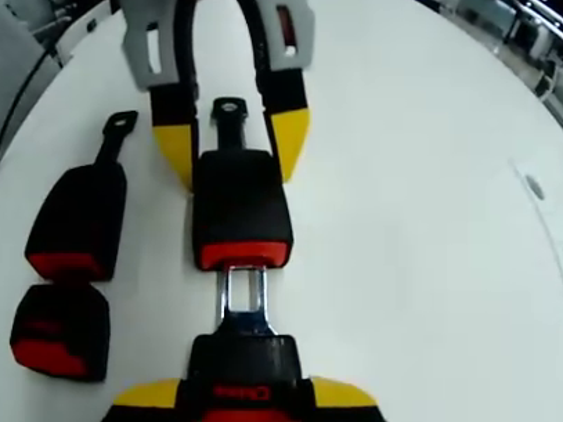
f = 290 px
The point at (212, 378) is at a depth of 4 in.
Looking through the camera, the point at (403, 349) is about 6 in away.
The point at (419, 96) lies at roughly 13 in from the camera.
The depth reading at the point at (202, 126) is 9 in.
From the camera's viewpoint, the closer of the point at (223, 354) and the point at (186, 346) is the point at (223, 354).
